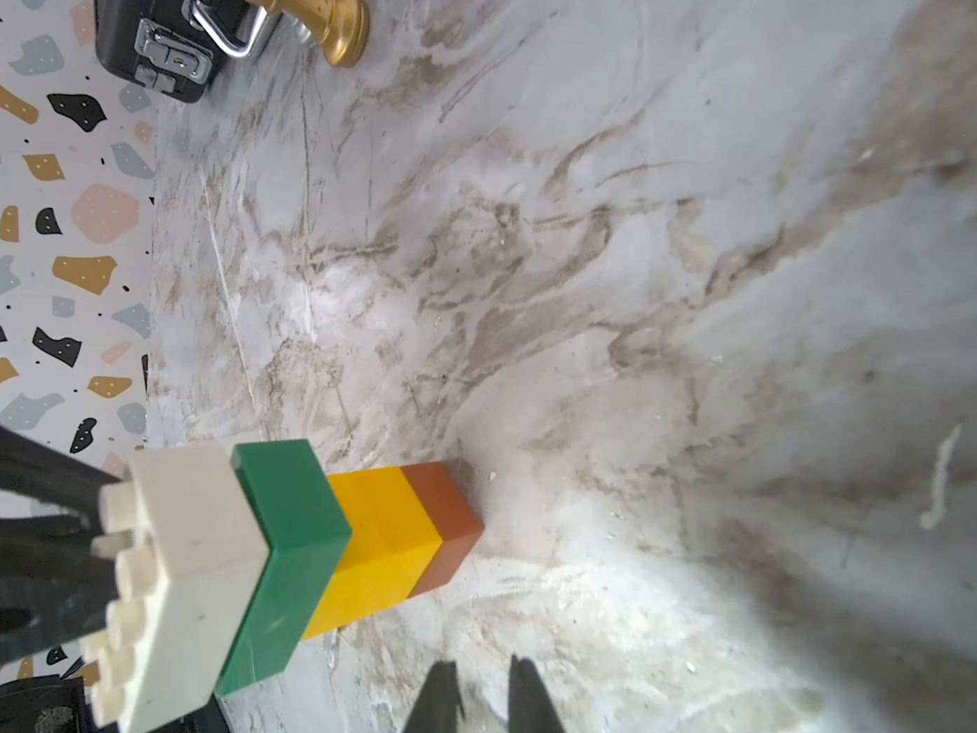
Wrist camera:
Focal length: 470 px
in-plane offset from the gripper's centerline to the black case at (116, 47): Left by 0.239 m / up by 0.150 m.
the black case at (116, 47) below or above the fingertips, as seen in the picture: Above.
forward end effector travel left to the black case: 0.304 m.
